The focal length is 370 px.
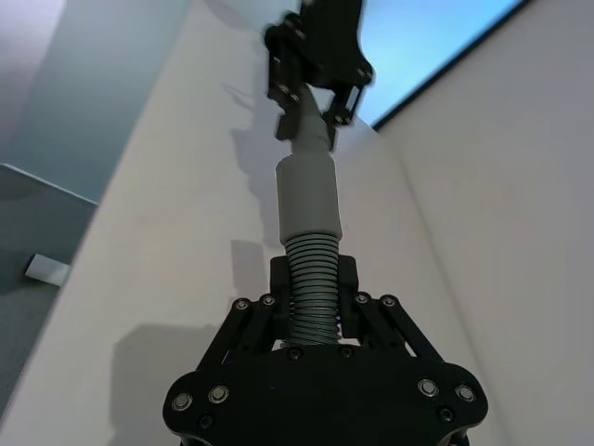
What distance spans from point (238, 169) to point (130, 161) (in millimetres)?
125

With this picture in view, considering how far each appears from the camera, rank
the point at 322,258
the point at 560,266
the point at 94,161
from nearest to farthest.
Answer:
1. the point at 322,258
2. the point at 560,266
3. the point at 94,161

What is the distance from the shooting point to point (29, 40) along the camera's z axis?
82.7cm

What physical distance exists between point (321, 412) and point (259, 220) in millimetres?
279

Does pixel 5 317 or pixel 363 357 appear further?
pixel 5 317

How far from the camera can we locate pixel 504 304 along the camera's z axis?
653 millimetres

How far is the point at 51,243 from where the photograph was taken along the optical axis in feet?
3.606

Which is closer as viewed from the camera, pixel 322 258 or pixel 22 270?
pixel 322 258

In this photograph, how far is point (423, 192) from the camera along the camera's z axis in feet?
2.818

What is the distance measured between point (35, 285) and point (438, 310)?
1.040 metres

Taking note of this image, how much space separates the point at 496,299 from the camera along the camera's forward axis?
2.186 feet

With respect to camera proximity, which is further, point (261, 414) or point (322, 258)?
point (322, 258)

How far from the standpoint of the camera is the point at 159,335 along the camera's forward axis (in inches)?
8.96

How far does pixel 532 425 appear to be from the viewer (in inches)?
22.15

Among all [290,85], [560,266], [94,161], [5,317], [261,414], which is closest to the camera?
[261,414]

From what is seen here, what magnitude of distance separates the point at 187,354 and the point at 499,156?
0.739m

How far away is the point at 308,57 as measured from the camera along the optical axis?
264 mm

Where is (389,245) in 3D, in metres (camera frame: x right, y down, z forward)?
(0.152, 0.039, 0.612)

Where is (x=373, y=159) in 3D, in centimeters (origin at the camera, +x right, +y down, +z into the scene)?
(16.3, -13.9, 79.8)

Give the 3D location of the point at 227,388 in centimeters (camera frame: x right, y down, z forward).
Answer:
(-2.1, 4.8, 10.5)

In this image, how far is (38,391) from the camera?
0.171m

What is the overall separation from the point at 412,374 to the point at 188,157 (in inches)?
11.25

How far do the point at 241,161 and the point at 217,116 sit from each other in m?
0.060
